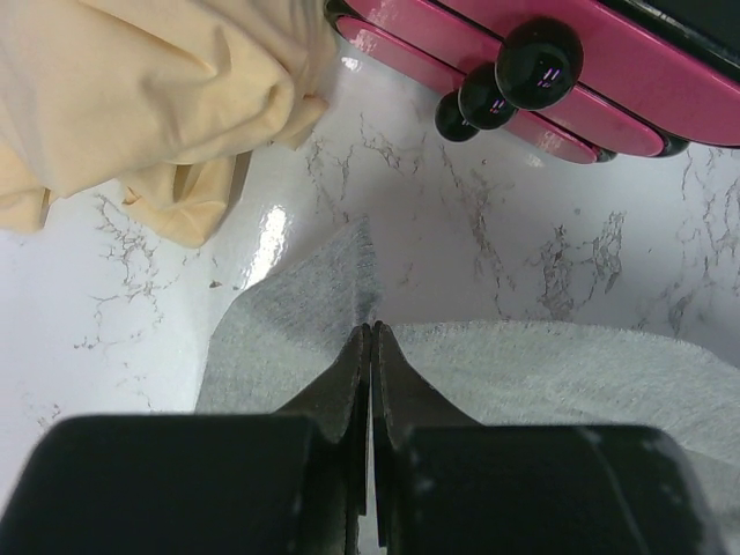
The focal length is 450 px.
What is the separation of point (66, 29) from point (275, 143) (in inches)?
5.75

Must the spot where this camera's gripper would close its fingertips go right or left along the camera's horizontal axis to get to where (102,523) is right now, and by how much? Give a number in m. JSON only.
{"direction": "left", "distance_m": 0.016}

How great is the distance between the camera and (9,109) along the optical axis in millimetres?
204

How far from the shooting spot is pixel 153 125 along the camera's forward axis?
0.20 m

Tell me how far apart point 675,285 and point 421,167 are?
220 mm

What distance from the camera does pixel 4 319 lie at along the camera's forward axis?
0.32m

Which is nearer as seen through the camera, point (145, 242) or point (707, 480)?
point (145, 242)

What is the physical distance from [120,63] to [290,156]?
14.0 cm

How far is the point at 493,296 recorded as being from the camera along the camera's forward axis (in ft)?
1.12

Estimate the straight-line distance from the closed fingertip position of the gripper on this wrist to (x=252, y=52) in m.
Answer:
0.14

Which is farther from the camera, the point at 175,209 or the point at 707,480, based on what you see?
the point at 707,480

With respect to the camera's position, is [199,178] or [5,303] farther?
[5,303]

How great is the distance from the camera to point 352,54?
301 millimetres

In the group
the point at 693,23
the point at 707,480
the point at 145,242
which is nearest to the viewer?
the point at 693,23

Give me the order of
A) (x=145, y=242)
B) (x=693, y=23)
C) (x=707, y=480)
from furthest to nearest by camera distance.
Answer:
(x=707, y=480), (x=145, y=242), (x=693, y=23)

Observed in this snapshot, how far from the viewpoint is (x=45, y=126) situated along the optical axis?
0.615ft

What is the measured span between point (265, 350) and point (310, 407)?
267 millimetres

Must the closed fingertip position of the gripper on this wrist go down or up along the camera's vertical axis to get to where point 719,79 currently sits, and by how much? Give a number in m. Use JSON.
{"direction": "up", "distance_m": 0.084}

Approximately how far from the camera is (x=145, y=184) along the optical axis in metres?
0.25

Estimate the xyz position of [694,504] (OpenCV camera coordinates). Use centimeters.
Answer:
(2.2, 1.5, 3.0)

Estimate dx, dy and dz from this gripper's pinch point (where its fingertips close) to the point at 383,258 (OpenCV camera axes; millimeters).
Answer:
(7, -34, 181)

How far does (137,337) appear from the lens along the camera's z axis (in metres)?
0.33

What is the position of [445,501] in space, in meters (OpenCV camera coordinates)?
(0.005, 0.015, 0.031)

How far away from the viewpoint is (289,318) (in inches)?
13.08

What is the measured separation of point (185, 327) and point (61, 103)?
184 millimetres

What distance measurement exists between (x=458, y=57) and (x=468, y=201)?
11.7 cm

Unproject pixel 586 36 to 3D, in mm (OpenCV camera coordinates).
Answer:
(72, -84, 154)
